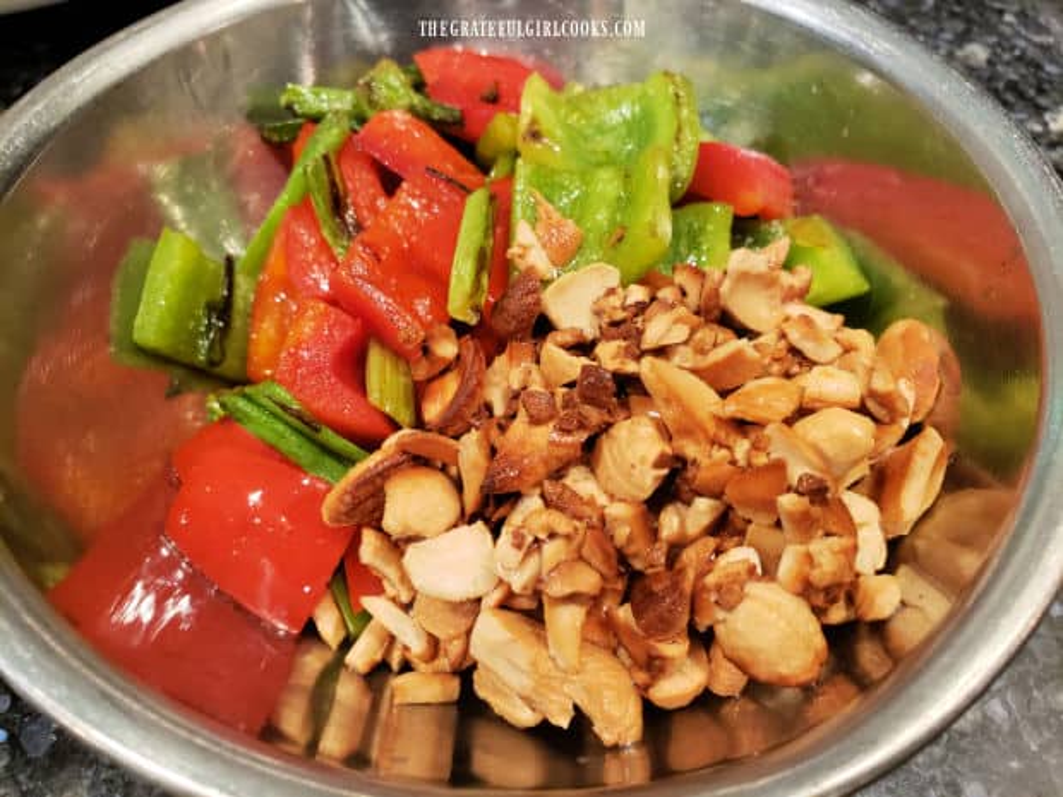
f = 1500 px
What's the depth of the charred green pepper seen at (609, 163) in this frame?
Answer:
approximately 32.3 cm
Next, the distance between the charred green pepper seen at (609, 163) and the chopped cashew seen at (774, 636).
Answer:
approximately 11.6 cm
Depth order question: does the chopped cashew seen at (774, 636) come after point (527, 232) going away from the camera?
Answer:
no
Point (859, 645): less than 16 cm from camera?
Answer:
no
